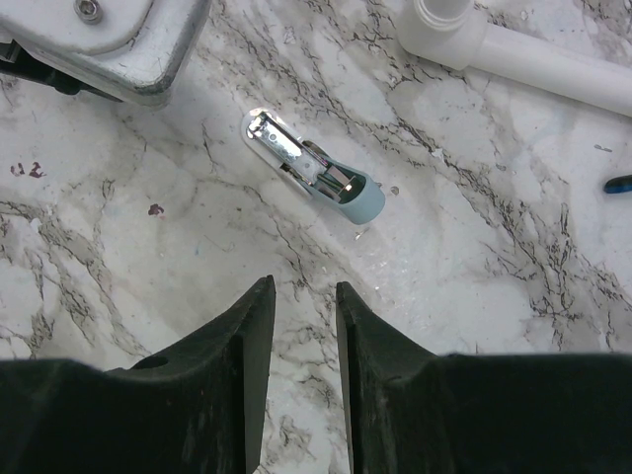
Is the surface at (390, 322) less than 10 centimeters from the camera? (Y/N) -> N.
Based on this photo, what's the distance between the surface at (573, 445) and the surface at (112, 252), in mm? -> 266 millimeters.
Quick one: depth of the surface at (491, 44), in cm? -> 22.9 centimeters.
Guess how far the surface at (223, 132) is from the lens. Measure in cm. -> 24.9 centimeters.
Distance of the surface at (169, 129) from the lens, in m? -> 0.247 meters.
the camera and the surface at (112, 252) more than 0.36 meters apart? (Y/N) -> N.
